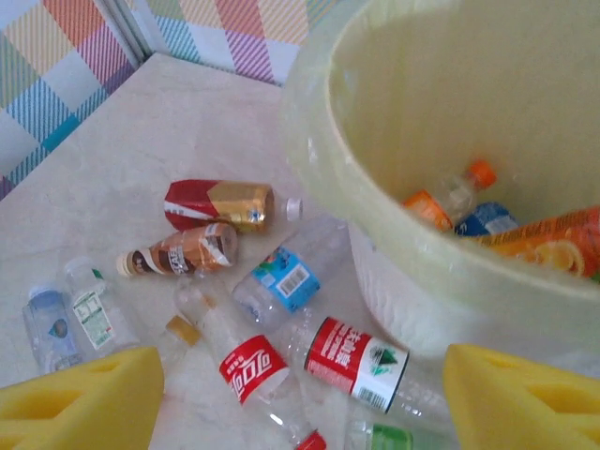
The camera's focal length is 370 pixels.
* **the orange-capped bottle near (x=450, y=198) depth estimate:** 43 centimeters.
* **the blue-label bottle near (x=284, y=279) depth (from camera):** 41 centimeters.
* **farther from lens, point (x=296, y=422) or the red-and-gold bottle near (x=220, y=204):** The red-and-gold bottle near (x=220, y=204).
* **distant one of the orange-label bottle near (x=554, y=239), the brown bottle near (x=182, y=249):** The brown bottle.
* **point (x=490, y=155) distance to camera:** 40 centimeters.
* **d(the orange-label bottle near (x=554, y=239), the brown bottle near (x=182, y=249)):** 39 centimeters.
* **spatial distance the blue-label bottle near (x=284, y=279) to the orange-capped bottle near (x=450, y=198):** 21 centimeters.
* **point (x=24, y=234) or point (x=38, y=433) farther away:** Point (x=24, y=234).
